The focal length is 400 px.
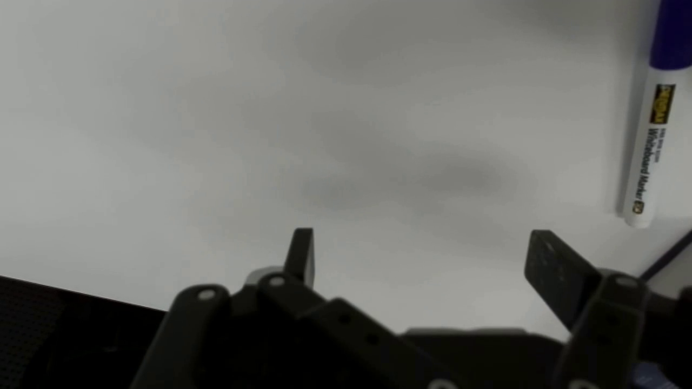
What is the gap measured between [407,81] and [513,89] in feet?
0.170

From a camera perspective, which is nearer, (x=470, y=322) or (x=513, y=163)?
(x=513, y=163)

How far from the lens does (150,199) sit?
0.275m

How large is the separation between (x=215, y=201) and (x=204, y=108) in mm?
71

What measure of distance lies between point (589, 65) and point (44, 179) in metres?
0.337

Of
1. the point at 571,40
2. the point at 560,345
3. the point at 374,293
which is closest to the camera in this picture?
the point at 560,345

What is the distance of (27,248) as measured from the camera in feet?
1.086

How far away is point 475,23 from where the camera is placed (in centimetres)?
17.7

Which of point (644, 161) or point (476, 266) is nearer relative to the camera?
point (644, 161)

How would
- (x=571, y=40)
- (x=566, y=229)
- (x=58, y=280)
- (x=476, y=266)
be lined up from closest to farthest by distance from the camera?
(x=571, y=40) < (x=566, y=229) < (x=476, y=266) < (x=58, y=280)

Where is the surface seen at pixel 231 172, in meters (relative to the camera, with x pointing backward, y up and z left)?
(-0.250, 0.015, 0.074)

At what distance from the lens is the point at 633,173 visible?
0.663 ft

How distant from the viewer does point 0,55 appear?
217mm

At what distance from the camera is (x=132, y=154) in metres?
0.251

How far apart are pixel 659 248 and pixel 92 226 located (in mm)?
392

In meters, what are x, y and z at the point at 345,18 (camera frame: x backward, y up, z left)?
(-0.182, 0.082, 0.001)

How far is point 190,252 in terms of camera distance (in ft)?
1.010

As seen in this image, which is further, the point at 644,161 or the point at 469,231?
the point at 469,231

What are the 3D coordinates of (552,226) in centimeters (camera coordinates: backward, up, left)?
(-24.5, -1.9, -12.6)

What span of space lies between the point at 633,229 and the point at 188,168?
0.905ft

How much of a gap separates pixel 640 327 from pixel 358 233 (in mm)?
191

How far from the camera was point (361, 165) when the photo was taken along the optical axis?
0.234 metres

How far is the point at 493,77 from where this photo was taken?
0.627 feet
